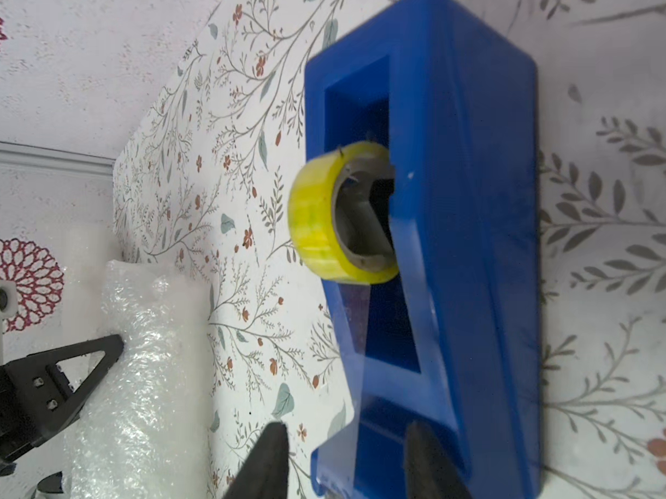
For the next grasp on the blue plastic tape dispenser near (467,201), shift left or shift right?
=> Right
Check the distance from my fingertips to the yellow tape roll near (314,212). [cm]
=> About 5.9 cm
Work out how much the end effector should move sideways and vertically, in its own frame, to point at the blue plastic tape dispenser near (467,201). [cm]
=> Right: 3.3 cm and up: 5.0 cm
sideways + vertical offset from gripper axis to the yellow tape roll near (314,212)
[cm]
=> Left: 1.0 cm and up: 4.7 cm
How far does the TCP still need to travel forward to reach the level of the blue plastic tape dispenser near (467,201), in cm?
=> About 3.5 cm
